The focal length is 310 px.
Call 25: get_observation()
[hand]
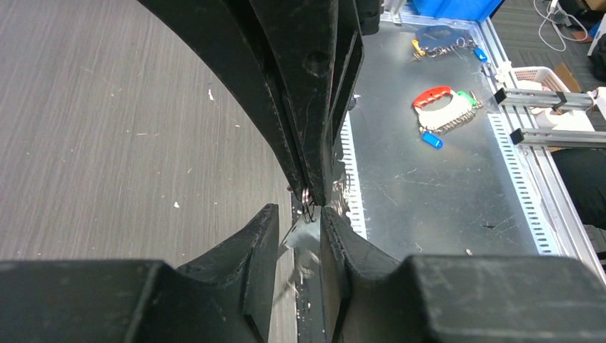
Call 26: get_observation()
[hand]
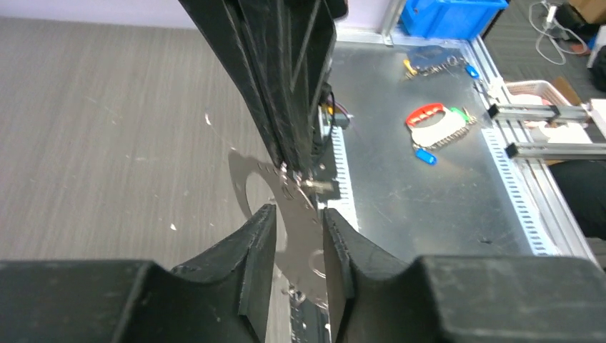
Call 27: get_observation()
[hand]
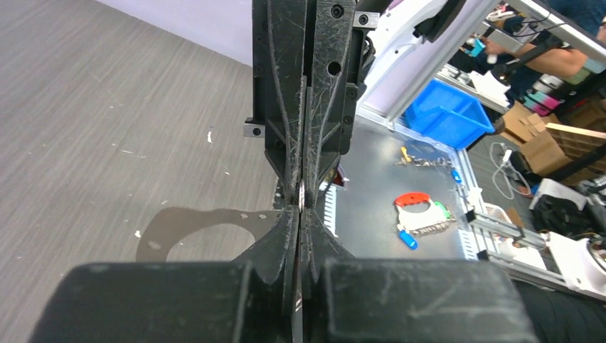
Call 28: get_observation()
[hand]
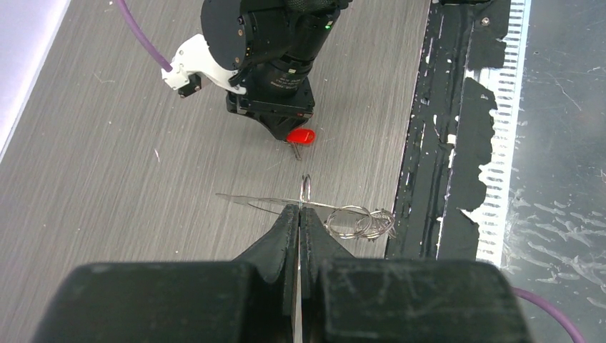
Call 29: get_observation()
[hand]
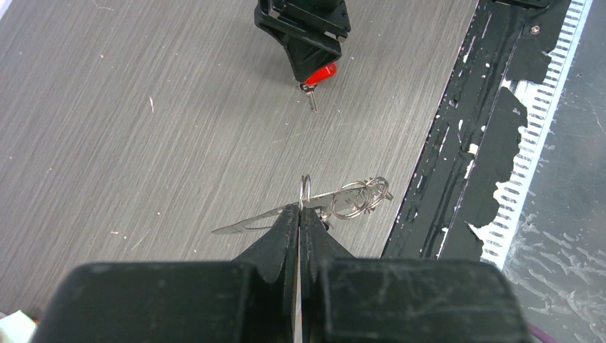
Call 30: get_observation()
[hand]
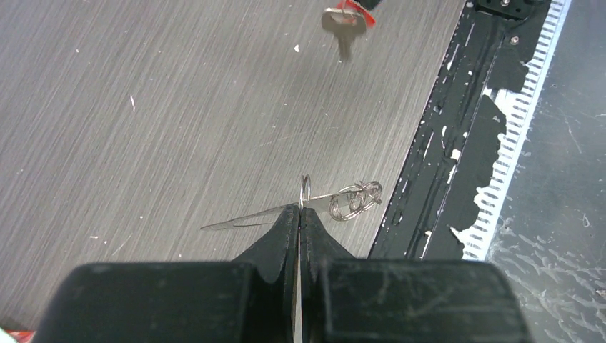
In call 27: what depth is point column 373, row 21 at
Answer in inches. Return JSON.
{"result_in": 7.5}

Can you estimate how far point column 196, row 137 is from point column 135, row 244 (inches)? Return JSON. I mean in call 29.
{"result_in": 6.5}

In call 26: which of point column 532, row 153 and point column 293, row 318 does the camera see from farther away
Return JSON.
{"result": "point column 532, row 153"}

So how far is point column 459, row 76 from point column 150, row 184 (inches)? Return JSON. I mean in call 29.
{"result_in": 17.2}

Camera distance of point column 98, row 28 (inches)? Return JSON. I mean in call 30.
{"result_in": 17.8}

